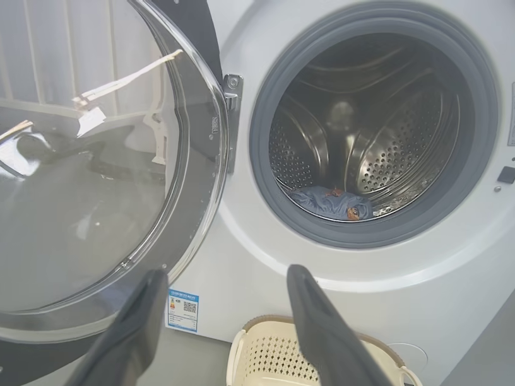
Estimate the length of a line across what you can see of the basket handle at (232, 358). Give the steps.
Real span ~ 8.8 cm
Endpoints: (226, 385), (240, 330)
Span in pixels = sqrt((240 - 226)**2 + (385 - 330)**2) = 57 px
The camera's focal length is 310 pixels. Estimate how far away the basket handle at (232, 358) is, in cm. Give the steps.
Distance = focal length * real span / span in pixels = 310 * 8.8 / 57 = 47.9 cm
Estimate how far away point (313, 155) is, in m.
0.789
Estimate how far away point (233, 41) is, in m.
0.408
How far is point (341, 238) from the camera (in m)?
0.522
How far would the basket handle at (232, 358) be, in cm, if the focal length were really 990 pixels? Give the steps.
Distance = focal length * real span / span in pixels = 990 * 8.8 / 57 = 152.8 cm
